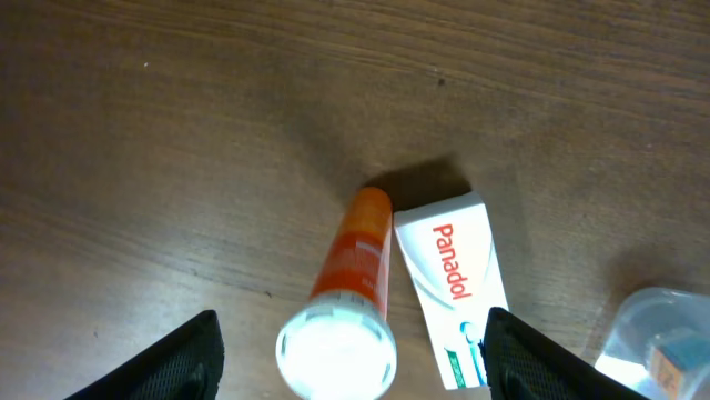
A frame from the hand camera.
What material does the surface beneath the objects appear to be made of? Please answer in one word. Wood
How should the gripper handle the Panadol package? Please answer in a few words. Grasp its long sides gently.
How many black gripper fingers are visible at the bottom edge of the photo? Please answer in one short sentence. There are two black gripper fingers visible.
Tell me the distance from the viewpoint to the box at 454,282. ~20.8cm.
